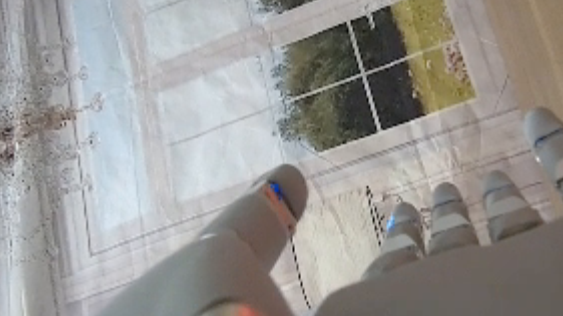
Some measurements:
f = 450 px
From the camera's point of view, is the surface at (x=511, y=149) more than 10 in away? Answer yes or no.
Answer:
yes
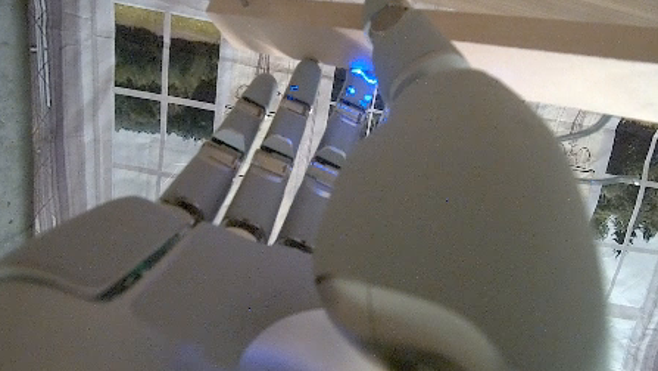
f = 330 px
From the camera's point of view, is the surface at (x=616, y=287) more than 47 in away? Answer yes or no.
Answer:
no
